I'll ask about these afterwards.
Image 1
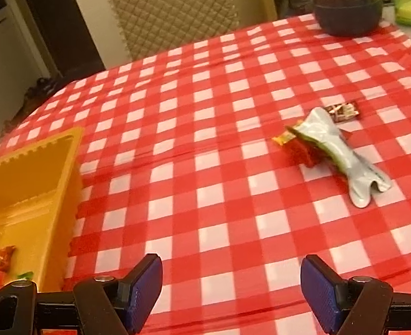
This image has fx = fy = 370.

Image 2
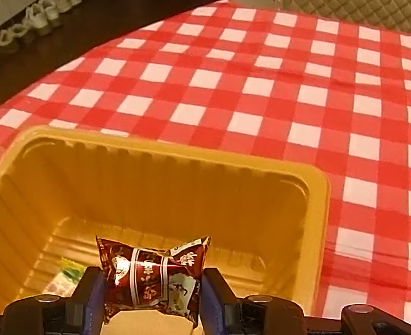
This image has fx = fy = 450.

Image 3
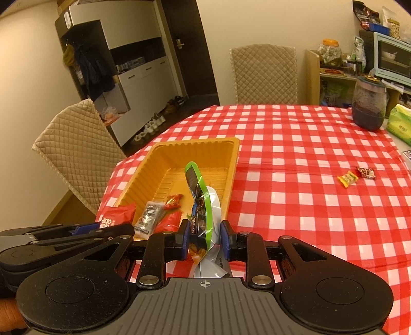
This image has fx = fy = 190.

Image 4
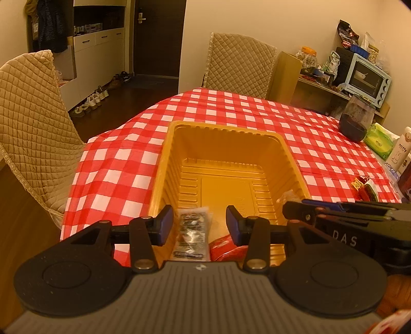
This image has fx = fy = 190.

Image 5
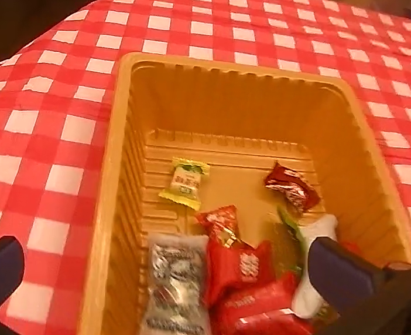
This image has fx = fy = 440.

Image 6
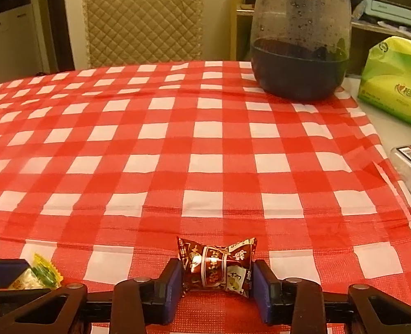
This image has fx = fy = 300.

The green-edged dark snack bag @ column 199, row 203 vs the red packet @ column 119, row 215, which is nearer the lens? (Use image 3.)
the green-edged dark snack bag
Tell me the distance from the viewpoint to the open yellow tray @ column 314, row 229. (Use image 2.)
~24.9 centimetres
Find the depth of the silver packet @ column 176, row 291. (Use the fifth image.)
~27.4 centimetres
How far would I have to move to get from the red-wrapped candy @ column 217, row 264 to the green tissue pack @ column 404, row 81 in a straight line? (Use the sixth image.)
~34.6 centimetres
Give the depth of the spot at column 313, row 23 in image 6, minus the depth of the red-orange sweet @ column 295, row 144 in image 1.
-7.3 centimetres
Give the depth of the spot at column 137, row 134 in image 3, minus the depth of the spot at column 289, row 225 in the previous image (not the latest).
211.6 centimetres
